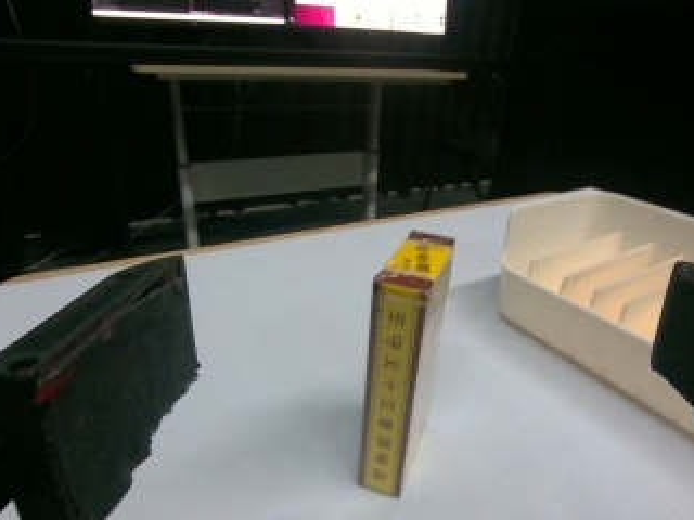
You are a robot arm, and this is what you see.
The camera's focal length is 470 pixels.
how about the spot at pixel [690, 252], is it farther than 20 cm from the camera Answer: Yes.
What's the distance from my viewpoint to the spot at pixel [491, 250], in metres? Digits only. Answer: 0.531
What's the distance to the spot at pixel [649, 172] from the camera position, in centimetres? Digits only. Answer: 76.0
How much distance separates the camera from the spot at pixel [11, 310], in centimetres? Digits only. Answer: 38.7
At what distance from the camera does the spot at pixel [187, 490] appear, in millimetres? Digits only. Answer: 242
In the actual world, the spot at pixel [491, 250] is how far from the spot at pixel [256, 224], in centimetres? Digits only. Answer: 186.8
